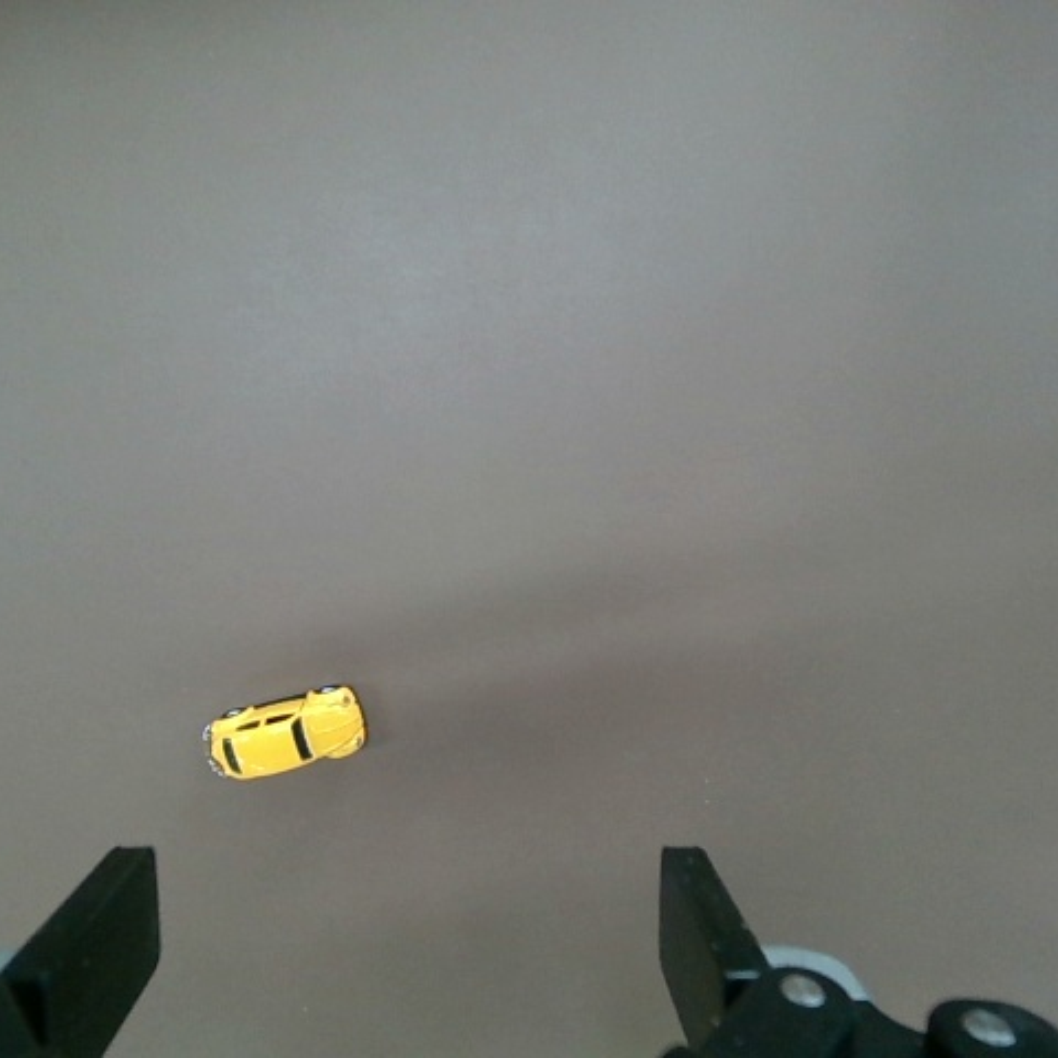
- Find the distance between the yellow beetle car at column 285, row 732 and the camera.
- It's roughly 0.570 m from the lens.
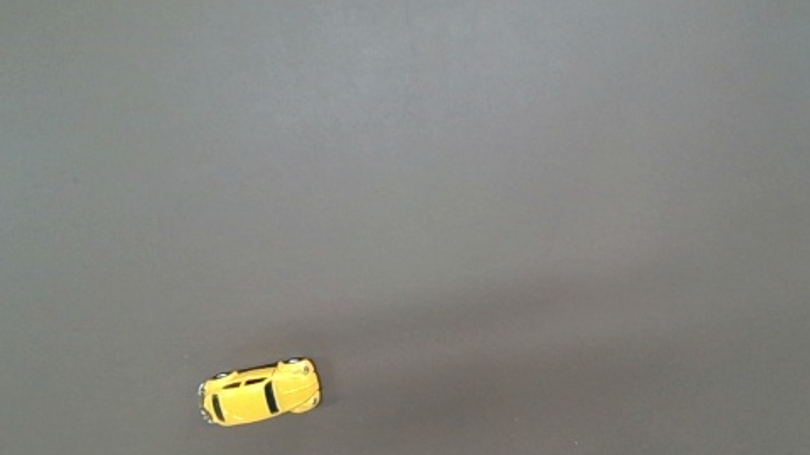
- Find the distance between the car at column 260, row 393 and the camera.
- It's roughly 0.579 m from the lens.
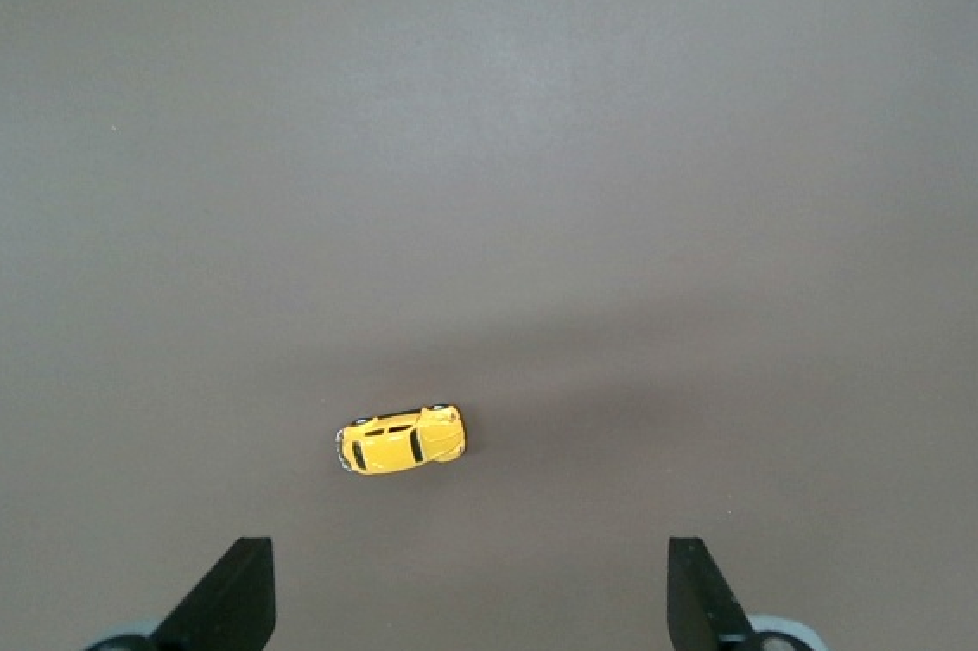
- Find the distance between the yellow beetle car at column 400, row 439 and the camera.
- It's roughly 0.561 m from the lens.
